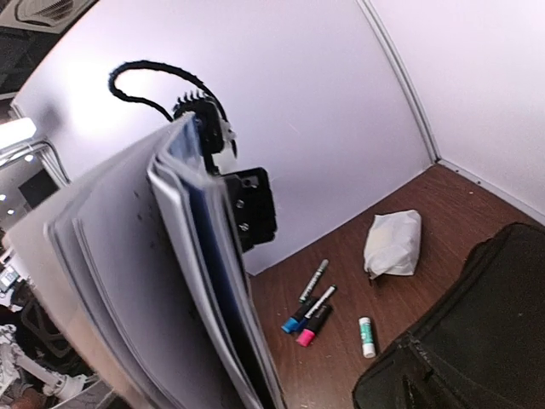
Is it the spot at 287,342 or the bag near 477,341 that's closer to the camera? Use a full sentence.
In this photo, of the spot at 287,342 and the bag near 477,341, the one closer to the camera is the bag near 477,341.
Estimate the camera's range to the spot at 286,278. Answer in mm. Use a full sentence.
In this image, the depth of the spot at 286,278 is roughly 777 millimeters.
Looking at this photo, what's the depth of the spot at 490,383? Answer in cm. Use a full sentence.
Relative to the camera, the spot at 490,383 sits at a depth of 24 centimeters.
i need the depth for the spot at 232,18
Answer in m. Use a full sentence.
The estimated depth of the spot at 232,18 from the camera is 0.62 meters.
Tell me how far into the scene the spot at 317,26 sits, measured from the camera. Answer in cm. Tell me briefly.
The depth of the spot at 317,26 is 65 centimeters.
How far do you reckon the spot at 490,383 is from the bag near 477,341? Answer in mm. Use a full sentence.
distance from the spot at 490,383 to the bag near 477,341 is roughly 68 millimeters
